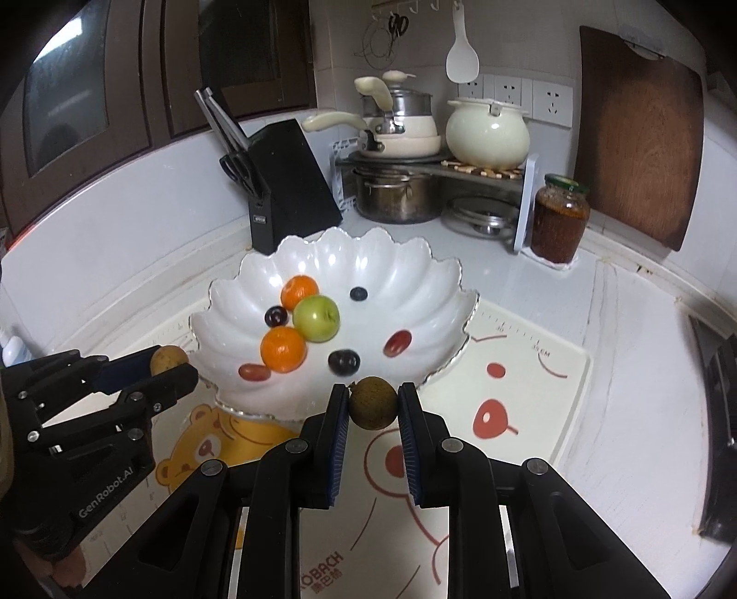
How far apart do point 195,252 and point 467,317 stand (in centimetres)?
47.2

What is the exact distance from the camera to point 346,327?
1.048ft

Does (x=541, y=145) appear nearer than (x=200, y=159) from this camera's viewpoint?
No

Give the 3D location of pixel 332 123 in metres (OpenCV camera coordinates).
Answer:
(-0.064, -0.306, 0.370)

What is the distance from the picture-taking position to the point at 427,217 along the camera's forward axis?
554mm

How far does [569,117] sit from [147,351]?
2.267 ft

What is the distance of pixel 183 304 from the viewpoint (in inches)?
15.45

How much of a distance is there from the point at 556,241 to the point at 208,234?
0.624m

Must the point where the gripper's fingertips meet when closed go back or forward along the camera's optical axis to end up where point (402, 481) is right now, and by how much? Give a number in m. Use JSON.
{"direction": "forward", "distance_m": 0.064}

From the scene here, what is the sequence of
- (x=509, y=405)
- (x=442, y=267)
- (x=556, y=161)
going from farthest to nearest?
1. (x=556, y=161)
2. (x=442, y=267)
3. (x=509, y=405)

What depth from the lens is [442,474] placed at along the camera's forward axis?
0.068 m

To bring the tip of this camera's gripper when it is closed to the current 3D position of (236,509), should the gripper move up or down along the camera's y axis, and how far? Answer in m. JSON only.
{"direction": "down", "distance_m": 0.017}

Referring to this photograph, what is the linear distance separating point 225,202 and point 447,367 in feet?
1.623

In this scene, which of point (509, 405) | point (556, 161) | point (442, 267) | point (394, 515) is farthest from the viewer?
point (556, 161)

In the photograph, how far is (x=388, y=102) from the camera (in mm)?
387

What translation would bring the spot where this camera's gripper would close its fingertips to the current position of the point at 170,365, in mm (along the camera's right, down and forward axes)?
(-116, -9, 1)

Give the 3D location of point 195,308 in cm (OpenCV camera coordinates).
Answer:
(-27.6, -1.3, 38.2)

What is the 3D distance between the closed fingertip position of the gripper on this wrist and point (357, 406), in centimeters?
2.1

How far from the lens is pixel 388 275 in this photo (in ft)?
1.182

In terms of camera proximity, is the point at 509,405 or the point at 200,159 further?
the point at 200,159

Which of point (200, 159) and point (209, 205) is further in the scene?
point (209, 205)

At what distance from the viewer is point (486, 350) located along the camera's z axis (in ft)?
0.951

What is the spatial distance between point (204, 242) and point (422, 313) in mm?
421

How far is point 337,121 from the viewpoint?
37.4 centimetres

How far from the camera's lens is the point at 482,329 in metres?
0.315

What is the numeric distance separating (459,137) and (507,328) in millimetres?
344

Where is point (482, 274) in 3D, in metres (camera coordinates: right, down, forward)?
(0.167, -0.064, 0.406)
